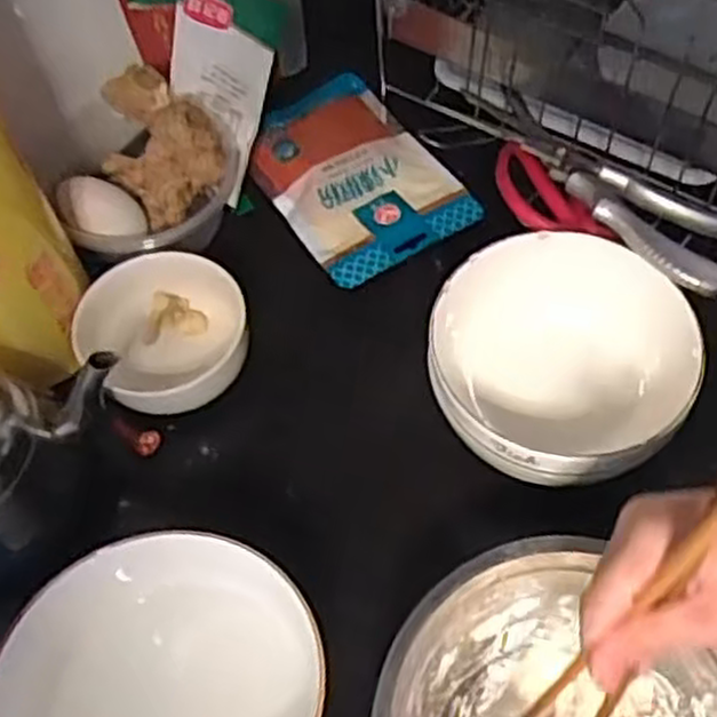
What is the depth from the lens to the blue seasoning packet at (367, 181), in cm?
66.7
